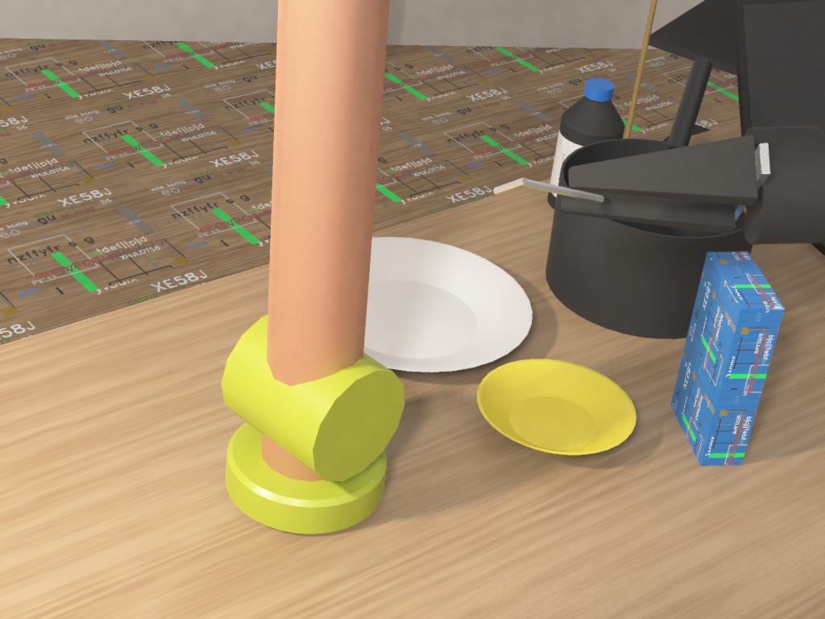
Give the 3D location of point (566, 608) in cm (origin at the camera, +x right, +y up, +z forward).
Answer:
(11.8, -22.8, 126.2)

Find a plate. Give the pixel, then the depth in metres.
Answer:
(556, 407), 1.475 metres

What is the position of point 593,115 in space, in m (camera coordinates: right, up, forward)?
(0.189, 0.203, 1.728)

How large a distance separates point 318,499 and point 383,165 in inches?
90.50

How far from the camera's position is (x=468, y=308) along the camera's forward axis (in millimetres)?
1597

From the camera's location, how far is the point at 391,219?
131.72 inches

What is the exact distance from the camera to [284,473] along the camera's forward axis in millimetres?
1302

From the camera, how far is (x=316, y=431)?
1235 millimetres

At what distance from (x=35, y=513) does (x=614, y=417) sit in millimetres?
506

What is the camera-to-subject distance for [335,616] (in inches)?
48.32

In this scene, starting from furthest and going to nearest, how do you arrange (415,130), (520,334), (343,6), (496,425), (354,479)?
1. (415,130)
2. (520,334)
3. (496,425)
4. (354,479)
5. (343,6)

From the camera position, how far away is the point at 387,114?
3.748 m

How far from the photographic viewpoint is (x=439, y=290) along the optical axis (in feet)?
5.310

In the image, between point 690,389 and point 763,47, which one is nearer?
point 690,389

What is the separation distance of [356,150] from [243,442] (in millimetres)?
305

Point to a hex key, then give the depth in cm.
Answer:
(548, 188), 113.7 cm

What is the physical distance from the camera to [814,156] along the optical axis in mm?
1112

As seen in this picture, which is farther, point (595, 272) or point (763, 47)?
point (763, 47)

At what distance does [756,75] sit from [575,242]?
0.421 meters
